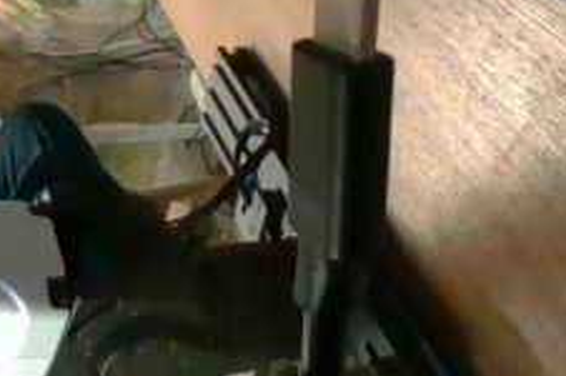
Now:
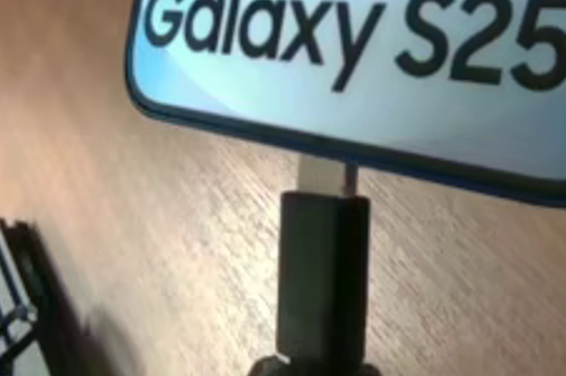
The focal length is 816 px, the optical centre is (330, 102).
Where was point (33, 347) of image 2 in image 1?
[271, 156]
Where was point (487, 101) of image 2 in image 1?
moved
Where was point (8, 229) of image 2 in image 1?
[230, 55]
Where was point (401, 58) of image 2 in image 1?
moved
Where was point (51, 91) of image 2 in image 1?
out of view
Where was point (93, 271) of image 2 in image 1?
hidden
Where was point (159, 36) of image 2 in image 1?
moved
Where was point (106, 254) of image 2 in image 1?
hidden
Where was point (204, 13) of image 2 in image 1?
moved
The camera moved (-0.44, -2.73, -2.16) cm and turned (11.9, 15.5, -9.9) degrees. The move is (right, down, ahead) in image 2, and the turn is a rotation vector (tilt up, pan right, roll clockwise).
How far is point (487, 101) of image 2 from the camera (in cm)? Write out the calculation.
In image 1: it moved, so can't triangulate
Depth by eye ≈ 7.5 cm
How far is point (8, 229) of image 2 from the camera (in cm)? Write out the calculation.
In image 1: (230, 55)
Lens distortion: small
With the camera's turn undone = (230, 55) rotated by (-11.9, -15.5, 9.9) degrees = (-14, 190)
Shift in y = 190 − 229 = -39 px
Pixels from centre = 190 − 102 = 88 px
Depth = (focal length × move down − pixels from centre × move ahead) ÷ shift = (816 × (-2.73) − 88 × (-2.16)) ÷ (-39) = (-2227.68 − (-190.08)) ÷ (-39) = -2037.6 ÷ (-39) = 52.2 cm
